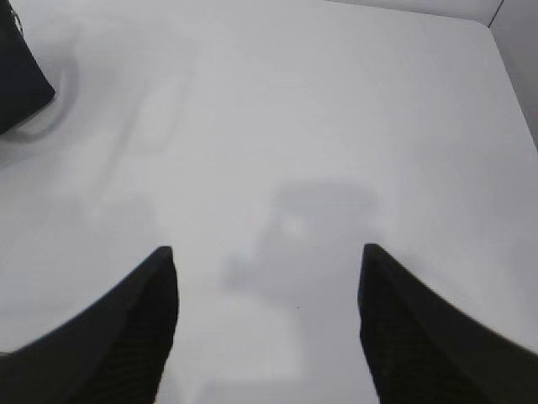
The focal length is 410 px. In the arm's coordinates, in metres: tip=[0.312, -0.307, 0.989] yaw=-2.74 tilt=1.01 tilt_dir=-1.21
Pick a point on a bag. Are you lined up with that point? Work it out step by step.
Bag: at (18, 76)
Where the gripper would land if lowered straight down: (241, 388)
Offset right in the picture ≈ -0.232 m
Offset up in the picture ≈ 0.283 m
Picture right, in the arm's axes = (cos(yaw), sin(yaw)) = (cos(-2.74), sin(-2.74)) = (-0.920, -0.391)
Picture up, in the arm's axes = (-sin(yaw), cos(yaw)) = (0.391, -0.920)
Move = offset right × picture right + offset up × picture up = -0.232 × (-0.920, -0.391) + 0.283 × (0.391, -0.920) = (0.324, -0.170) m
Goal = tip + move = (0.312, -0.307) + (0.324, -0.170) = (0.636, -0.477) m
Distance to move = √(0.324² + (-0.170)²) = 0.366 m
Lined up (within 0.02 m)? 0.366 ≥ 0.02, so no
